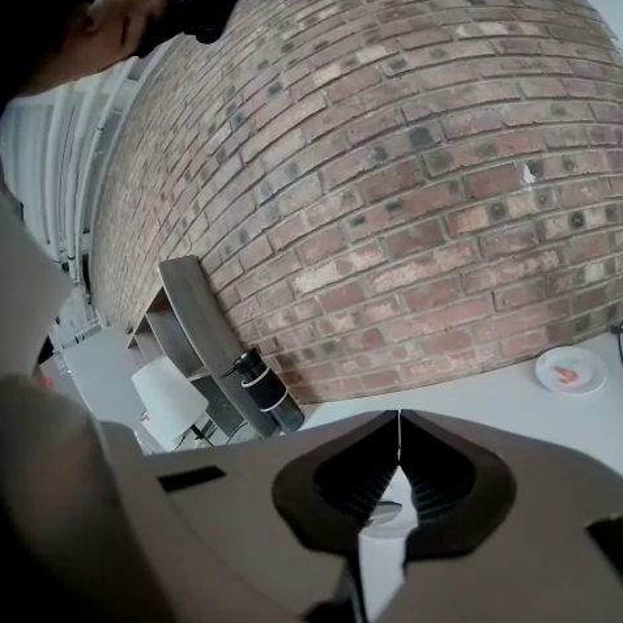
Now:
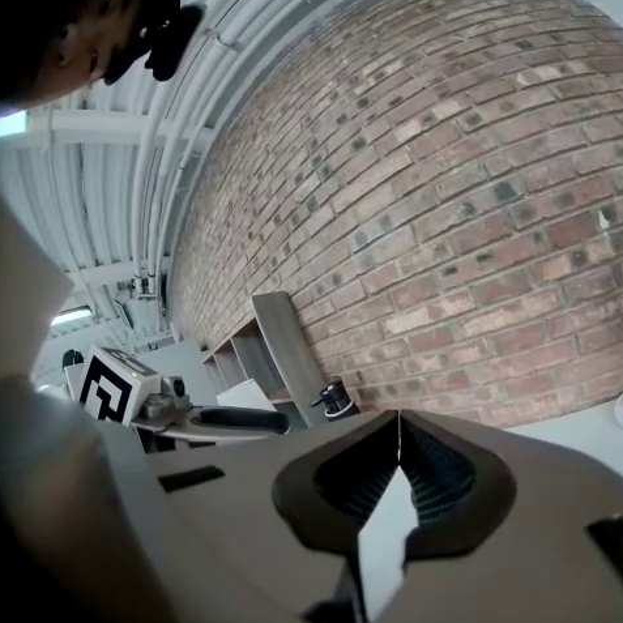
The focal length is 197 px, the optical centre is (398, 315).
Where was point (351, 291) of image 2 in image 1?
[258, 248]
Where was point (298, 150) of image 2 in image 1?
[215, 99]
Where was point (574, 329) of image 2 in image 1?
[490, 285]
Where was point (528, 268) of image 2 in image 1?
[441, 219]
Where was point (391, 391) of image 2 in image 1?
[308, 355]
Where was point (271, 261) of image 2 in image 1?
[181, 223]
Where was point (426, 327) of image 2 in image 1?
[336, 283]
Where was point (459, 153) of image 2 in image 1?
[376, 97]
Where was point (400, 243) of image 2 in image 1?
[306, 192]
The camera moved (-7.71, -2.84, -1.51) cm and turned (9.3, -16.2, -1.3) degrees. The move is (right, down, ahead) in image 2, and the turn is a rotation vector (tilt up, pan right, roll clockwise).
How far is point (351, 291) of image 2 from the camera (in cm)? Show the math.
Same point in image 1: (258, 248)
Lens distortion: too large to triangulate
Depth by eye ~ 51.2 cm
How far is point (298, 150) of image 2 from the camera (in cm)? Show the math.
Same point in image 1: (215, 99)
Lens distortion: too large to triangulate
Depth by eye ~ 48.3 cm
